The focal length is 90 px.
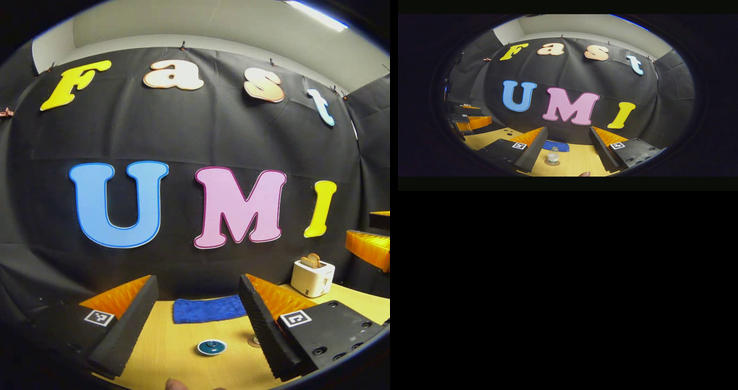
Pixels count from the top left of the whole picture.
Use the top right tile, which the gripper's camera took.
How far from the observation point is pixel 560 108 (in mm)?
659

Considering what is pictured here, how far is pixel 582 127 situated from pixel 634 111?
1.749 feet

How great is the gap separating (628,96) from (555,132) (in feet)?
2.41

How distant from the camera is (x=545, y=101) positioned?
669 millimetres

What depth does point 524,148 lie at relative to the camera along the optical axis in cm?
7.0

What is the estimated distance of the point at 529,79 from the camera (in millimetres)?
673

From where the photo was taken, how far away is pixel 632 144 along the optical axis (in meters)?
0.07

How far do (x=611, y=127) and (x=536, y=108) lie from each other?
65.4cm

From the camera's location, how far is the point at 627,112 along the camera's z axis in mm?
642

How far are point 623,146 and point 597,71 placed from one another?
2.291ft

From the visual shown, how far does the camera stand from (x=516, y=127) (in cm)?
72.6

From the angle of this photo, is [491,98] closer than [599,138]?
No

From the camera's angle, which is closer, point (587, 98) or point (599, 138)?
point (599, 138)

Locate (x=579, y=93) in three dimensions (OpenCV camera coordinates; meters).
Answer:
(0.099, -0.084, 0.649)

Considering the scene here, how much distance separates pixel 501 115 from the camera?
656mm

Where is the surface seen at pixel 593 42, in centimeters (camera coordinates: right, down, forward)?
(29.6, -73.7, 68.3)
